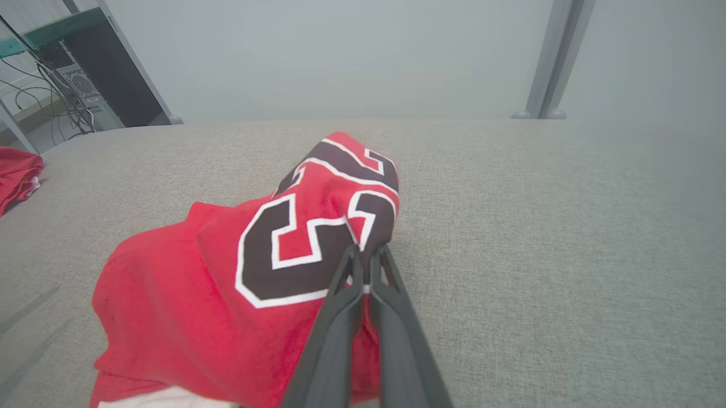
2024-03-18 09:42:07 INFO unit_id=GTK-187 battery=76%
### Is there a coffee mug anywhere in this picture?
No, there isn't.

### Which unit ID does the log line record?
The log line records the unit ID GTK-187.

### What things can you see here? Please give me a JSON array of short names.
["red, black and white garment", "red cloth at the left edge", "gripper", "computer tower", "cables", "grey post", "grey surface"]

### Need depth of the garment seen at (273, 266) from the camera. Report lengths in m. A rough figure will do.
0.11 m.

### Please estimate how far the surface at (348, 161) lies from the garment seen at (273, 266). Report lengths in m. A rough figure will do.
0.05 m.

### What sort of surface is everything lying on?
It is a flat, speckled grey surface with a pale wall or panel behind it.

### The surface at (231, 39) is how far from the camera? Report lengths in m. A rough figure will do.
0.64 m.

